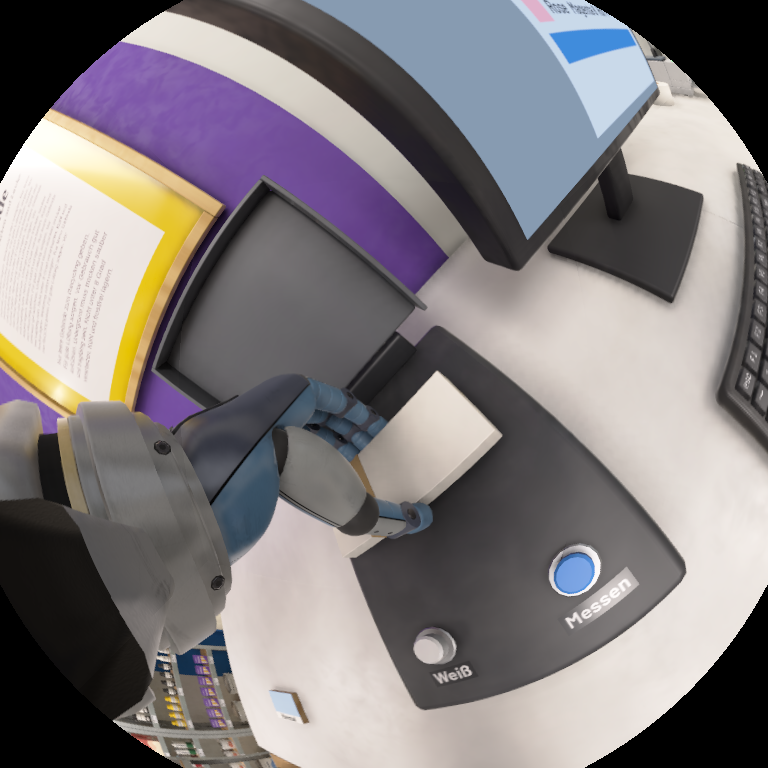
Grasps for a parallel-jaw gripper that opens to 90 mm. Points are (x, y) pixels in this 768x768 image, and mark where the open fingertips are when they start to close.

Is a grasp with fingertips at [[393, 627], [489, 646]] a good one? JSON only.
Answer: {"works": true}

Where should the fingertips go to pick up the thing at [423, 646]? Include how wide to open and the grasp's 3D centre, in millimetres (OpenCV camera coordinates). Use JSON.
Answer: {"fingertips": [[415, 617], [457, 671]], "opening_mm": 46, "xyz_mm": [30, 150, 94]}

